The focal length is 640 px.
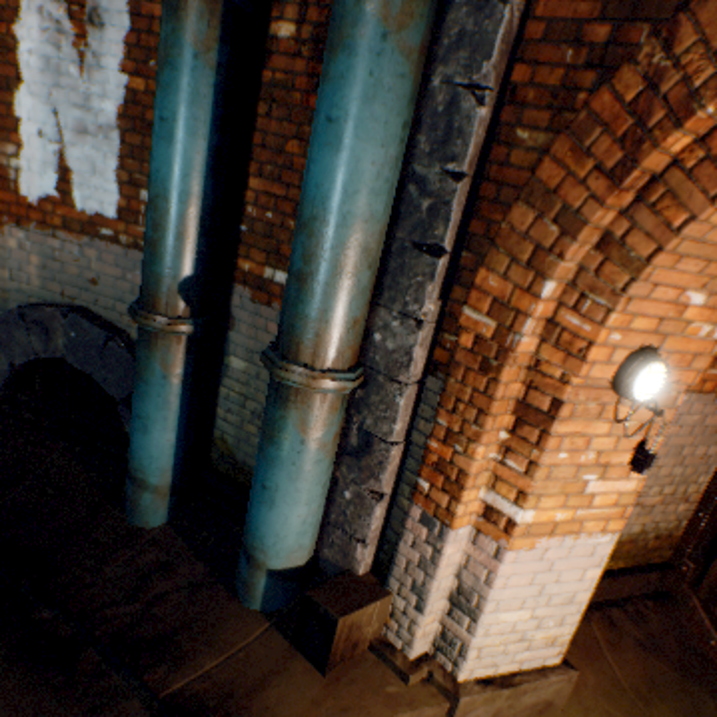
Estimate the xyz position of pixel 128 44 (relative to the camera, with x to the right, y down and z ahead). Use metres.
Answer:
(-1.64, -2.18, 4.79)

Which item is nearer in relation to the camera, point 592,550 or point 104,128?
point 592,550

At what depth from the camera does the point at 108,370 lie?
205 inches

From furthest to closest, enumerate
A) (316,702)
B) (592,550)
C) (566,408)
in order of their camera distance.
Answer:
(592,550) > (316,702) > (566,408)

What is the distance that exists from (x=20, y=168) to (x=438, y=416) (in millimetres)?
4004

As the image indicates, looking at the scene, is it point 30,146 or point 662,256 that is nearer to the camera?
point 662,256

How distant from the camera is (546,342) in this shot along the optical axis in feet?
11.1

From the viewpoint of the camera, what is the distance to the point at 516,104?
3458 millimetres

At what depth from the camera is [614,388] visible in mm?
3378

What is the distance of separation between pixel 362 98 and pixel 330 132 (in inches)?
8.7

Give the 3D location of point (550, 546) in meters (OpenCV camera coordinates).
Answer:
(1.13, 1.13, 3.74)

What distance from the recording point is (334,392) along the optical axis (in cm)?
379

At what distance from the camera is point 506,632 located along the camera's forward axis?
3.88 m

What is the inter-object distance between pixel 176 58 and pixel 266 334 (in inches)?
70.0

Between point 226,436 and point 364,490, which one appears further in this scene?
point 226,436

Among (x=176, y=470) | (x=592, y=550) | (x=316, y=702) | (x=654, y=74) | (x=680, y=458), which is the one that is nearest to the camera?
(x=654, y=74)

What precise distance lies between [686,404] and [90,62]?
16.6ft

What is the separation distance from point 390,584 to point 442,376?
1.41 m

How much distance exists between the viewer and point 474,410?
11.7ft

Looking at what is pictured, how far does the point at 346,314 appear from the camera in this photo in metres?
3.70

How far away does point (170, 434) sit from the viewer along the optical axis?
4681 millimetres

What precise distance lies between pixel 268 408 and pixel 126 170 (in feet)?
7.64

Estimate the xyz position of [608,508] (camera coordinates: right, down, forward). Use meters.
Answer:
(1.49, 0.92, 3.82)
